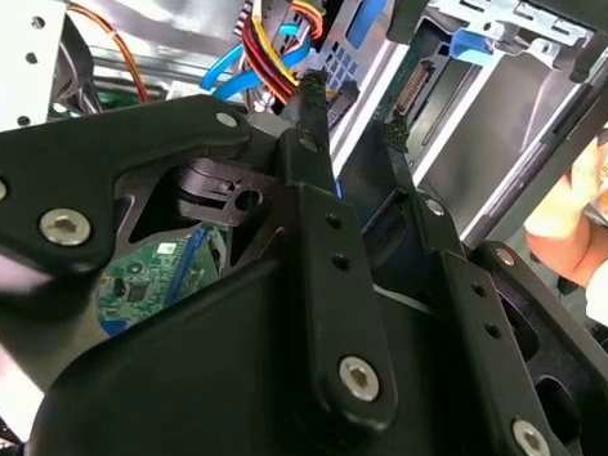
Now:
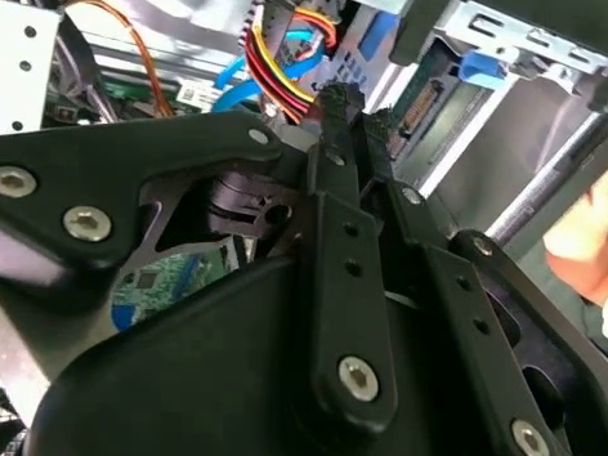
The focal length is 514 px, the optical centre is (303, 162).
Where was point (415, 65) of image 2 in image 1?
[406, 46]
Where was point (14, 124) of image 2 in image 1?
[20, 119]
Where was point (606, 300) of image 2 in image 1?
[589, 281]
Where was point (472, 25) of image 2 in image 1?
[462, 0]
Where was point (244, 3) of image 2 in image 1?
[225, 4]
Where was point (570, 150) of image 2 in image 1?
[553, 124]
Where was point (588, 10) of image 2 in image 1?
out of view
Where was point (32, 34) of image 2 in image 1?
[40, 24]
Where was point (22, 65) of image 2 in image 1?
[28, 57]
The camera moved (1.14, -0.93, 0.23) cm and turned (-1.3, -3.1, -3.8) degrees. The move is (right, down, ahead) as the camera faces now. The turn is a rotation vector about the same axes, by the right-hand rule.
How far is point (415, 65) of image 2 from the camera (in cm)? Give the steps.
In image 1: (406, 46)
Lens distortion: small
Corrected for the turn = (406, 46) rotated by (1.3, 3.1, 3.8) degrees = (444, 40)
Parallax in x = 444 - 415 = 29 px
Pixels from centre = 444 - 303 = 141 px
Depth = (focal length × move right - pixels from centre × move ahead) / parallax = (514 × 1.14 - 141 × 0.23) / 29 = (585.96 - 32.43) / 29 = 553.53 / 29 = 19.1 cm
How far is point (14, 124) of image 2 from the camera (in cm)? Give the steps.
In image 1: (20, 119)
Lens distortion: small
Corrected for the turn = (20, 119) rotated by (1.3, 3.1, 3.8) degrees = (58, 91)
Parallax in x = 58 - 14 = 44 px
Pixels from centre = 58 - 303 = -245 px
Depth = (focal length × move right - pixels from centre × move ahead) / parallax = (514 × 1.14 - (-245) × 0.23) / 44 = (585.96 - (-56.35)) / 44 = 642.31 / 44 = 14.6 cm
